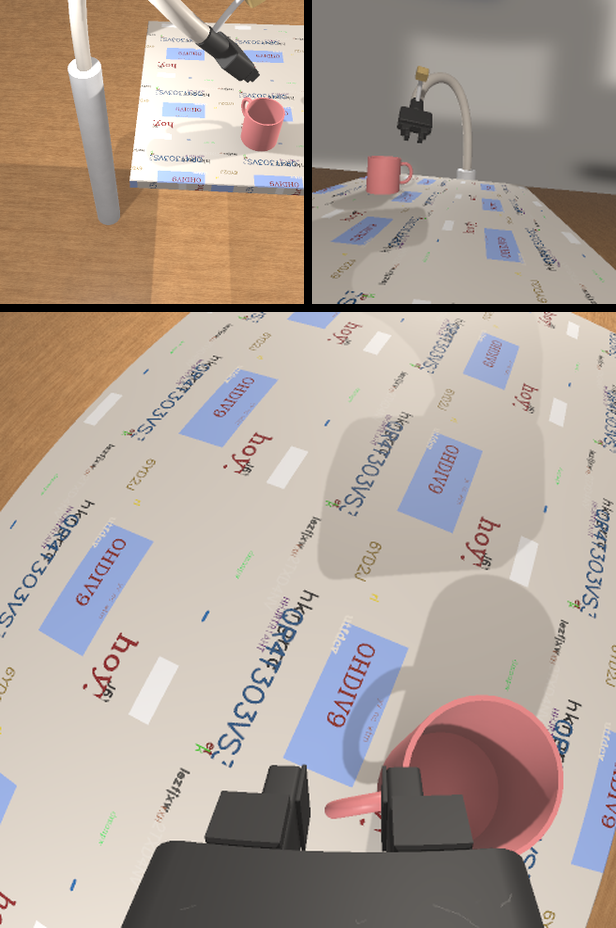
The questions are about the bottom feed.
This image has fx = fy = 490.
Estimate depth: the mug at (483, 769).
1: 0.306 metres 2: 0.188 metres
1
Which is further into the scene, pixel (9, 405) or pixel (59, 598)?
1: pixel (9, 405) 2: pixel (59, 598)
1
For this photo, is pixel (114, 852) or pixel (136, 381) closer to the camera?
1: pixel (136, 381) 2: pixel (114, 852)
2
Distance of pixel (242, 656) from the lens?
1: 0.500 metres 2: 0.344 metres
2
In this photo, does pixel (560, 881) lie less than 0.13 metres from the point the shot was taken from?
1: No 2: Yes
1
